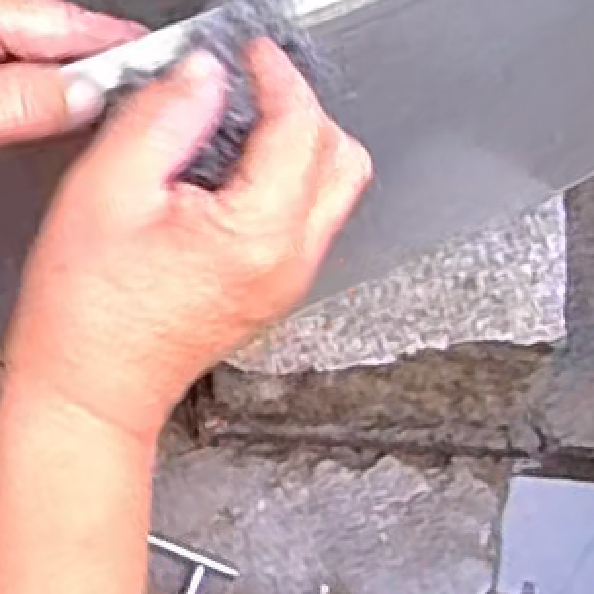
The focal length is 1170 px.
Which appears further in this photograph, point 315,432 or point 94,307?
point 315,432

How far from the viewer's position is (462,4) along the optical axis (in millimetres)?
442

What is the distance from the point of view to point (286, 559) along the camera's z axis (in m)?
0.825

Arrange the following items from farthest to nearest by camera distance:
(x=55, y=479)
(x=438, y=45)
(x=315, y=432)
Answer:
(x=315, y=432) > (x=438, y=45) > (x=55, y=479)

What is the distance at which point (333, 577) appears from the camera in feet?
2.708

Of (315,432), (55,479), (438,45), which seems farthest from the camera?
(315,432)

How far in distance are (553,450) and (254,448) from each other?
8.19 inches

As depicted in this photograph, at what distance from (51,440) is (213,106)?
11.3 cm

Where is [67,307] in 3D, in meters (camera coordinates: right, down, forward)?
(-0.068, 0.003, 0.350)

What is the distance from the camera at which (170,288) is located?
34.9 centimetres

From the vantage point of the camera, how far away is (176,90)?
36.6 centimetres

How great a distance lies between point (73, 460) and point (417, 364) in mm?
394

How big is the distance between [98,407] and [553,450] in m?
0.530

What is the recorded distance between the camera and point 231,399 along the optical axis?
2.407 ft

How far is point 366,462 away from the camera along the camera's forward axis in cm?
84.1

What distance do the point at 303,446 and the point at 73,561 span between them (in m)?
0.503

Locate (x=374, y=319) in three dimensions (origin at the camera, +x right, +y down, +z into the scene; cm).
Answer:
(4.5, 1.3, 68.8)

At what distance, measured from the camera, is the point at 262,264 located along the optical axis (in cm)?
35.4

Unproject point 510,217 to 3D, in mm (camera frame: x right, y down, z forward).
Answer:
(128, -47, 697)

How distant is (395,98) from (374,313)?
0.217m

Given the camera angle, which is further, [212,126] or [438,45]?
[438,45]

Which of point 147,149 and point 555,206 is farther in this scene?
point 555,206

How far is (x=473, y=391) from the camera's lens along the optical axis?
0.766 m
